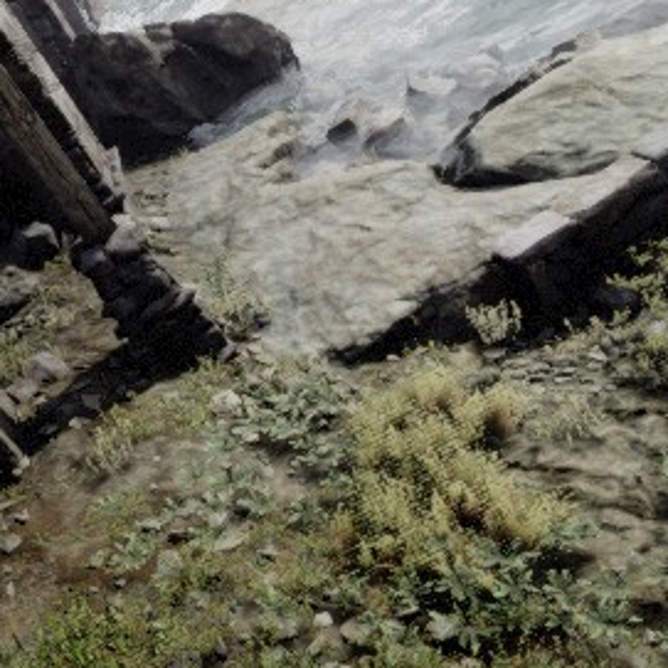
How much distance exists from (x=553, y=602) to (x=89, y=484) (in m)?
3.06

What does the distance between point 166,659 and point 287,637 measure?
63cm

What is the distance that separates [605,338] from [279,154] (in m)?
6.31

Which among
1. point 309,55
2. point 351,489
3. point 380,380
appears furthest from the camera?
point 309,55

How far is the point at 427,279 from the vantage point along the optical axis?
681 centimetres

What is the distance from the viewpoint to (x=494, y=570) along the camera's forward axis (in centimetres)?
400

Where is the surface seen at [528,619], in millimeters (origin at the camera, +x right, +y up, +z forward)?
(864, -1341, 3862)

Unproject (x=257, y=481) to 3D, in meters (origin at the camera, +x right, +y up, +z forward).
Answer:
(-0.52, -0.96, 5.07)

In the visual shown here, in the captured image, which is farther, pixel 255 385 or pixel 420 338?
pixel 420 338

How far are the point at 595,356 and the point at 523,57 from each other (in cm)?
757

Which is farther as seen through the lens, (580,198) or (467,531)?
(580,198)

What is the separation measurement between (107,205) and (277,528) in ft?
20.5

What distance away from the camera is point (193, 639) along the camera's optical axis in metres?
3.94

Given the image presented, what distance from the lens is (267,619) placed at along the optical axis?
405 cm

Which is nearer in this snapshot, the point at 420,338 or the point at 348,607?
the point at 348,607

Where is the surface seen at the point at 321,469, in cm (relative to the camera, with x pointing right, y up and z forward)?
(-11, -90, 526)

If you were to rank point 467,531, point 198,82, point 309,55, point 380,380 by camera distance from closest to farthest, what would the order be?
point 467,531 < point 380,380 < point 198,82 < point 309,55

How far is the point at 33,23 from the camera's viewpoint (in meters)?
16.6

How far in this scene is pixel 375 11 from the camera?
1671cm

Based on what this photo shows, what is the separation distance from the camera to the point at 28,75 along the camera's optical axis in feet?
29.3

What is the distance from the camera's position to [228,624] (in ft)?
13.4

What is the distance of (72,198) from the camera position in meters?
5.99

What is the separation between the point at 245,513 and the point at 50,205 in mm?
6088
